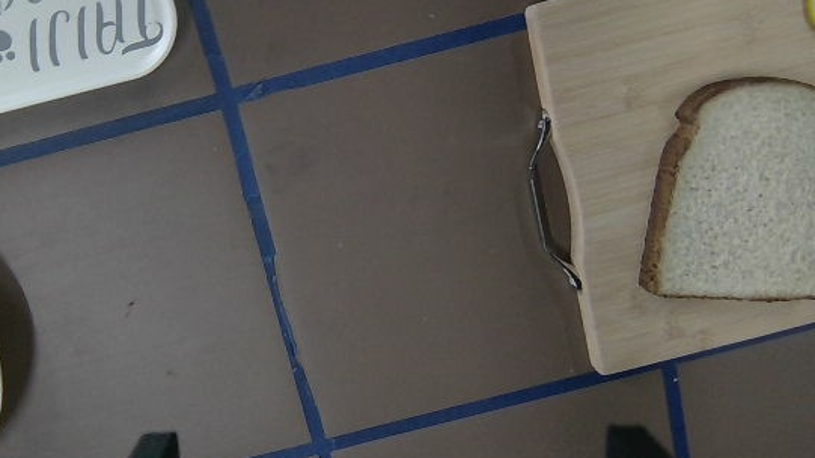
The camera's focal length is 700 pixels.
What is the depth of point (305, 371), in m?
0.45
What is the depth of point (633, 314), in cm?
43.8
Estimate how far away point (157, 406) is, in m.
0.46
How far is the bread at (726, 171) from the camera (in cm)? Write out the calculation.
True size ≈ 13.3 cm
Edge pixels: (726, 82), (726, 297)
Apparent size = 297 − 82 = 215 px
Distance from the camera = focal length × true size / apparent size = 700 × 13.3 / 215 = 43.3 cm
